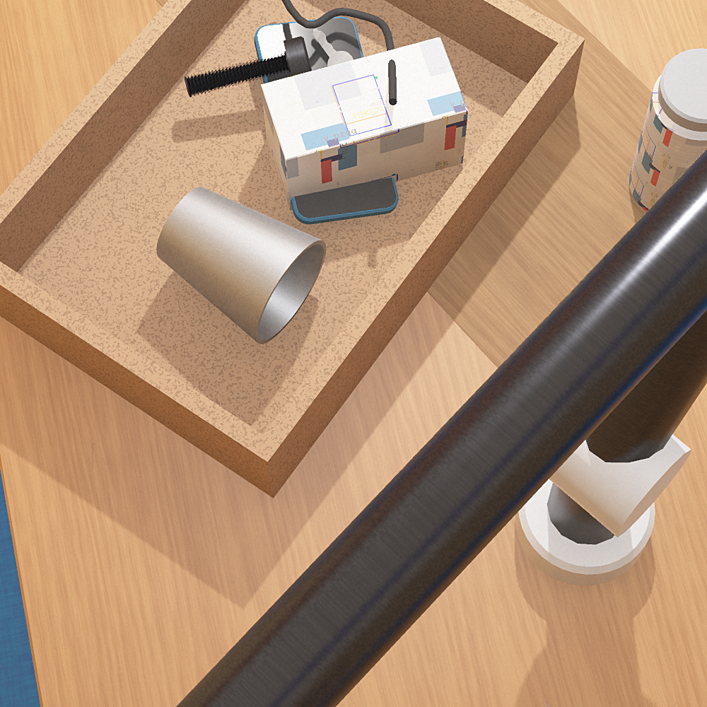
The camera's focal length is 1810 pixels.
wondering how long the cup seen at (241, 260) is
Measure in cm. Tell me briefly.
11 centimeters end to end.
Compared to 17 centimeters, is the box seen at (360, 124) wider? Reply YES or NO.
NO
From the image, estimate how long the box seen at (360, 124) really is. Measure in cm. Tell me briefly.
Roughly 14 centimeters at its longest.
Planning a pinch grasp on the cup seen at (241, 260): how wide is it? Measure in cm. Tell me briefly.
Just about 7 centimeters.
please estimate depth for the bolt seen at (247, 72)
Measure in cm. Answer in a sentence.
That's 129 centimeters.
